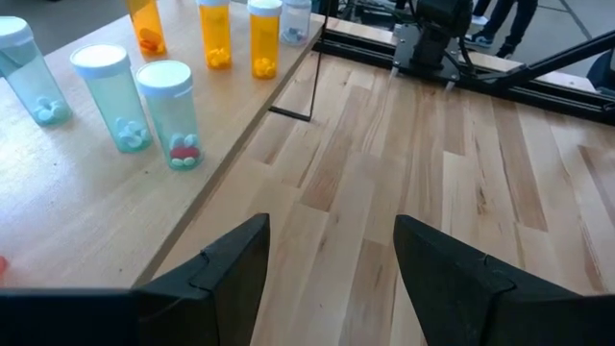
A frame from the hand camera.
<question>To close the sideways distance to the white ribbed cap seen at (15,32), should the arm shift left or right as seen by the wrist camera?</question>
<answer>left</answer>
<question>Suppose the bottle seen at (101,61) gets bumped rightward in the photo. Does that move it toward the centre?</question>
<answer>yes</answer>
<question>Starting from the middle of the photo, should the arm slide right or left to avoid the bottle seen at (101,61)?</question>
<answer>right</answer>
